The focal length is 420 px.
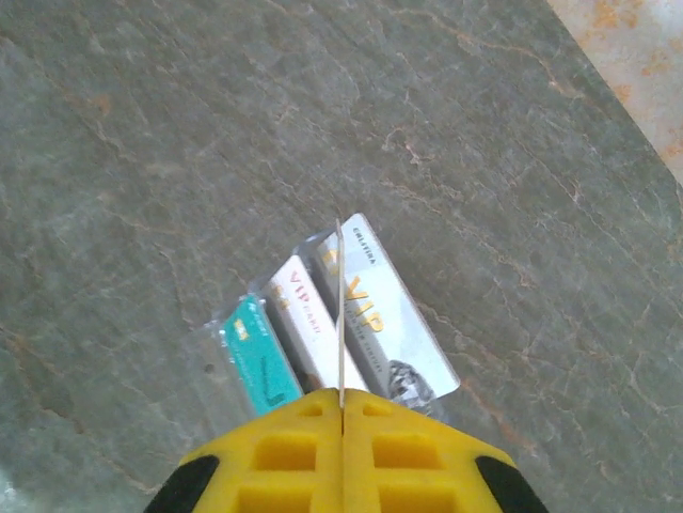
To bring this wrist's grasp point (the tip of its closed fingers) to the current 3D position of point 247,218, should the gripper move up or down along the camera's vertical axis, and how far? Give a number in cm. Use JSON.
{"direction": "up", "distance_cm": 6.0}

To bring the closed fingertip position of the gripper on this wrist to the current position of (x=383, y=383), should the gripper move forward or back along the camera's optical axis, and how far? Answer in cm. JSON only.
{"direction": "forward", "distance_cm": 9.4}

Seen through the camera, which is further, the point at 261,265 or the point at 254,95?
the point at 254,95

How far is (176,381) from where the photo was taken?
25.6 centimetres

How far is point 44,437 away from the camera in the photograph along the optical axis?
0.237 metres

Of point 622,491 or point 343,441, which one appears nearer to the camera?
point 343,441

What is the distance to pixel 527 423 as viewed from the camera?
274 mm

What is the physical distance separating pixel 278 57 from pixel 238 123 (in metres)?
0.075

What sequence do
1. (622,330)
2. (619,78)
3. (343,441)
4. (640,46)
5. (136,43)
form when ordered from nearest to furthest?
(343,441)
(622,330)
(136,43)
(640,46)
(619,78)

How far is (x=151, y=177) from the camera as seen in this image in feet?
0.984

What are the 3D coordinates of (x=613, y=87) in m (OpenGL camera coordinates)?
(0.256, 0.159, -0.395)

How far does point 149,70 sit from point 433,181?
0.799 ft

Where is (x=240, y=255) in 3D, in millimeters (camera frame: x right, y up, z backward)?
(-73, -2, -289)

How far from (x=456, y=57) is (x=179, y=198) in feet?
0.891

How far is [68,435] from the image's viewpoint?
9.43 inches

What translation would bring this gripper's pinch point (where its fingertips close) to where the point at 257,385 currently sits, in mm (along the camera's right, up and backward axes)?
(-47, -35, -128)

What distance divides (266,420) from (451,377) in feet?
0.364

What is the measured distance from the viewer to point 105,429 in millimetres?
243

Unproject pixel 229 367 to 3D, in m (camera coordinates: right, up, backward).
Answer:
(-0.073, -0.072, -0.262)

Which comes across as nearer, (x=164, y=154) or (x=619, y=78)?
(x=164, y=154)

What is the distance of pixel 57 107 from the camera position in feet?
1.016

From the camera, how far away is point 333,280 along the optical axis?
0.197 meters

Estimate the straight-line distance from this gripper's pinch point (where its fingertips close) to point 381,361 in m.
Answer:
0.097

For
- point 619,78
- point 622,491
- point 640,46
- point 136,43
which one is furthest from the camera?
point 619,78

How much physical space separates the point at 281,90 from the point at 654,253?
330mm

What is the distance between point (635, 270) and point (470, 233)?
0.136 metres

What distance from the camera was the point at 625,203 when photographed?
1.134 ft
